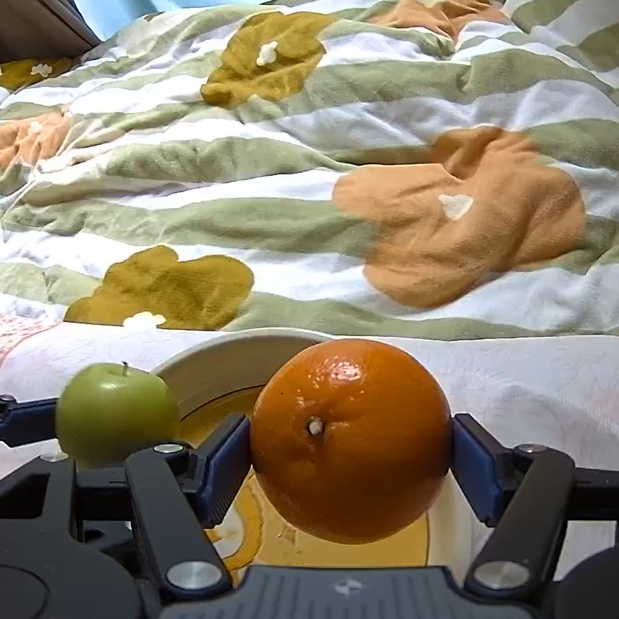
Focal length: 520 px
(1) In a right-to-left scan of the image, is the green apple seen at x=114, y=408 met before or after the midpoint?
Solution: After
(2) If the orange seen at x=351, y=424 were shoved straight away from the green apple seen at x=114, y=408, which way would it slide in the camera's view, left or right?
Solution: Right
